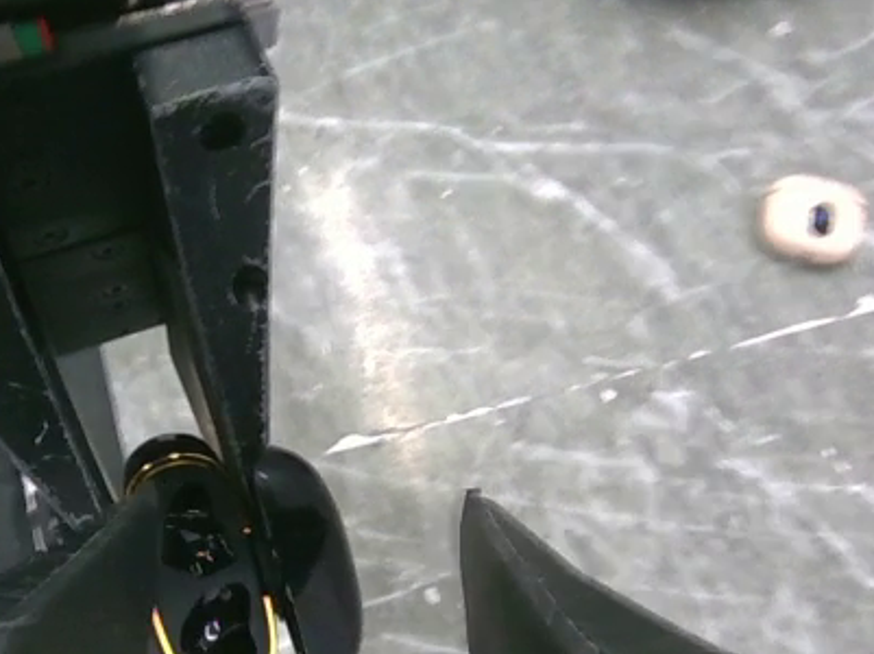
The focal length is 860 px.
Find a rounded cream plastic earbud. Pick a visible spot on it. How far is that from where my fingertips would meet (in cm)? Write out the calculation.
Where the fingertips would meet: at (305, 518), depth ~ 14.9 cm
Rounded cream plastic earbud: at (811, 214), depth ~ 46.0 cm
Ahead = object depth - fingertip depth = 46.0 - 14.9 = 31.1 cm
Right of the fingertips ~ 26.3 cm
Down from the fingertips ~ -12.5 cm
Distance = sqrt(ahead**2 + right**2 + down**2) = sqrt(31.1**2 + 26.3**2 + (-12.5)**2) = 42.6 cm
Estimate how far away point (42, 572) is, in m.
0.107
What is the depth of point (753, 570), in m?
0.439
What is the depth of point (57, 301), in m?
0.165
